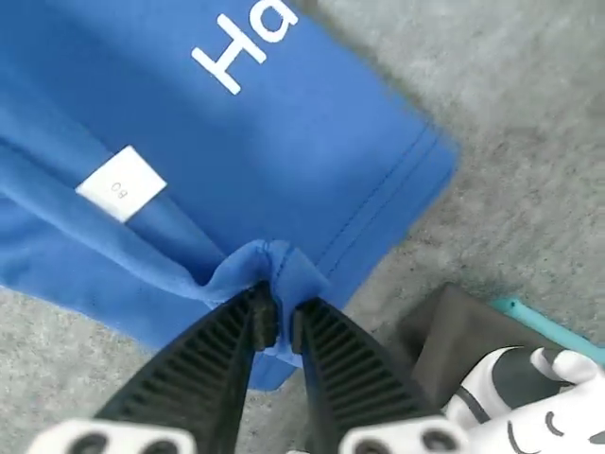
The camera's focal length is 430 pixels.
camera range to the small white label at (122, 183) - 6 inches
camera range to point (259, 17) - 6 inches
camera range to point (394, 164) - 7 inches
